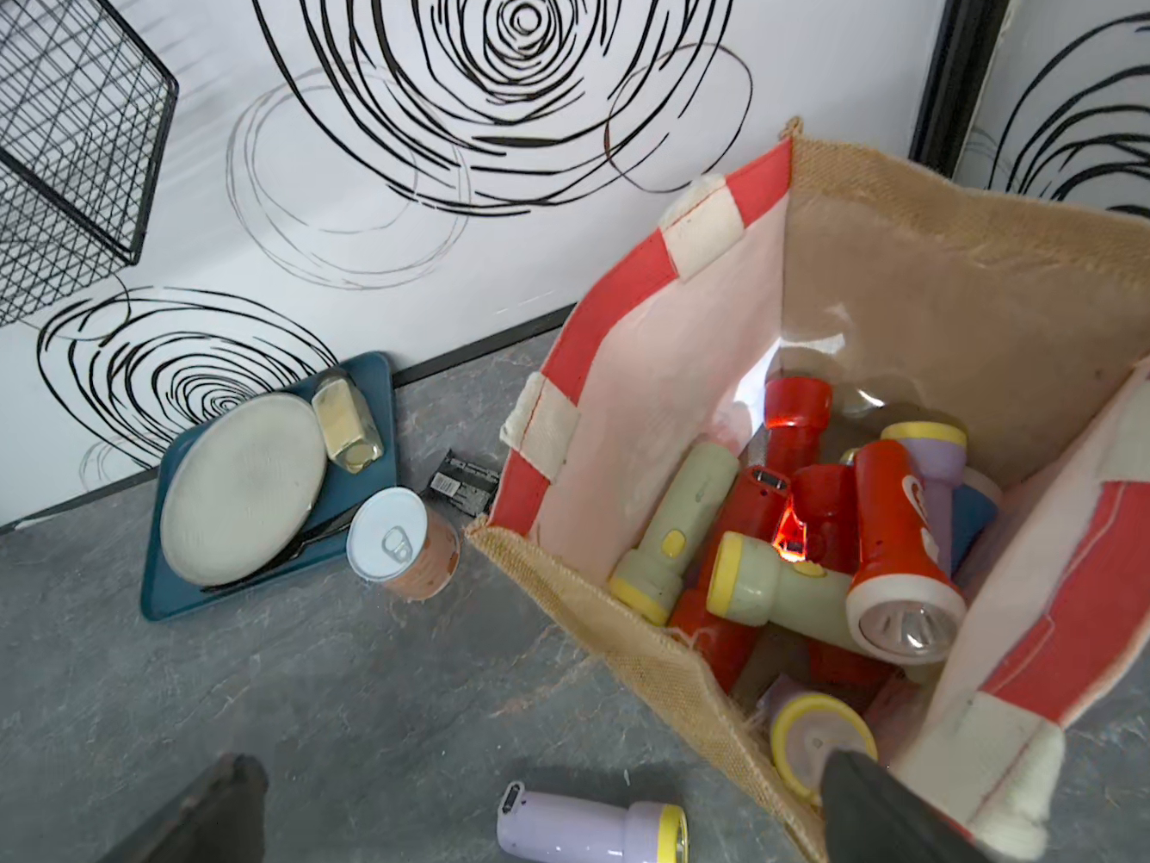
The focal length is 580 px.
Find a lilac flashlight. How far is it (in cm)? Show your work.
Pixel: (554, 830)
Edge pixels: (497, 825), (687, 854)
Size in pixels = √((687 - 497)² + (854 - 825)²) = 192 px
Physical size ≈ 12.2 cm
Distance = focal length · physical size / size in pixels = 580 · 12.2 / 192 = 36.9 cm
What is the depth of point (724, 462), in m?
0.390
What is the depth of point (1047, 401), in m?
0.296
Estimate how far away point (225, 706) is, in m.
0.529
